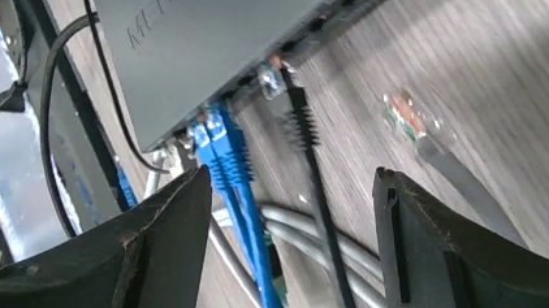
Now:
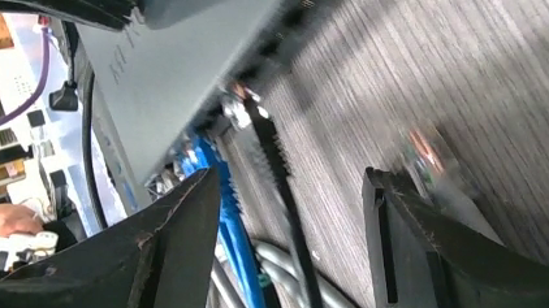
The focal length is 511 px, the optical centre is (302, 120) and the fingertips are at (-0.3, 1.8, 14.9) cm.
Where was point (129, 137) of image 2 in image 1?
[140, 101]
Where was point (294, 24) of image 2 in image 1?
[348, 4]
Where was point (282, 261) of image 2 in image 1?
[293, 221]
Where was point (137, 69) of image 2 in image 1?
[167, 30]
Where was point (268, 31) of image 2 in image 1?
[326, 7]
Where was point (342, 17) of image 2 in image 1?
[387, 4]
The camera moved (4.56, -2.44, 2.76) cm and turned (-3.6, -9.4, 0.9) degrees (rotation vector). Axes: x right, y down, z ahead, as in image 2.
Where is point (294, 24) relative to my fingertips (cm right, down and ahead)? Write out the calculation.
Match in image 1: (348, 4)
Lens distortion: small
Without the rotation = (348, 4) rotated by (3.6, 9.4, -0.9) degrees = (434, -36)
Parallax in x = 434 - 294 = 140 px
Pixels from centre = 434 - 302 = 132 px
Depth = (focal length * move right - pixels from centre * move ahead) / parallax = (511 * 4.56 - 132 * 2.76) / 140 = (2330.16 - 364.32) / 140 = 1965.84 / 140 = 14.0 cm
Right of the camera = (x - centre x) * depth / focal length = (294 - 302) * 14.0 / 511 = -0.2 cm
Down from the camera = (y - centre y) * depth / focal length = (24 - 120) * 14.0 / 511 = -2.6 cm
From the fingertips = (right, down, depth) - fingertips = (-0.2, -2.6, 14.0) - (-0.3, 1.8, 14.9) = (0.1, -4.4, -0.9) cm
Between the fingers? no
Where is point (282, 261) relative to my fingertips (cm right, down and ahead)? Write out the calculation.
Match in image 1: (293, 221)
Lens distortion: small
Without the rotation = (293, 221) rotated by (3.6, 9.4, -0.9) degrees = (378, 188)
Parallax in x = 378 - 282 = 96 px
Pixels from centre = 378 - 302 = 76 px
Depth = (focal length * move right - pixels from centre * move ahead) / parallax = (511 * 4.56 - 76 * 2.76) / 96 = (2330.16 - 209.76) / 96 = 2120.4 / 96 = 22.1 cm
Right of the camera = (x - centre x) * depth / focal length = (282 - 302) * 22.1 / 511 = -0.9 cm
Down from the camera = (y - centre y) * depth / focal length = (261 - 120) * 22.1 / 511 = 6.1 cm
From the fingertips = (right, down, depth) - fingertips = (-0.9, 6.1, 22.1) - (-0.3, 1.8, 14.9) = (-0.6, 4.3, 7.2) cm
Between the fingers? no
